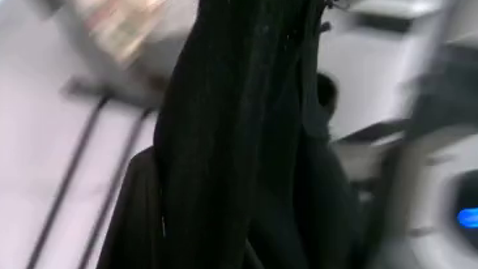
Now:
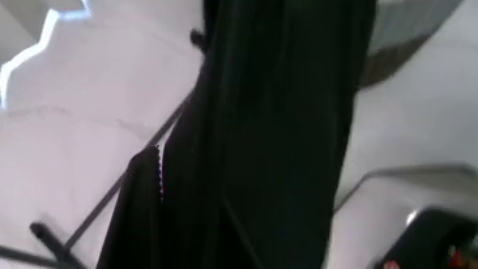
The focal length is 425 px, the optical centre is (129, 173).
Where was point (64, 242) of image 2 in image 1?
out of view
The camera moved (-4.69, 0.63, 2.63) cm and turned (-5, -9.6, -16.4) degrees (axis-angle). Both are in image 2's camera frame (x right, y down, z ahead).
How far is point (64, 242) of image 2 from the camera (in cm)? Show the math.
Match in image 1: out of view, so can't triangulate
Depth ≈ 118.1 cm
